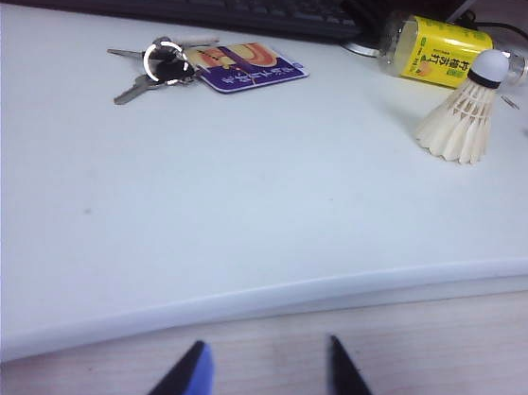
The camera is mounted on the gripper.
Would shifting the card tag at 171,64 to the right, in the camera's view, reduce its clearance from the yellow-labelled bottle at 435,48?
yes

To extend this photo's scene beyond the gripper, continuing away from the yellow-labelled bottle at 435,48, should I add canvas on the left or right edge?
left

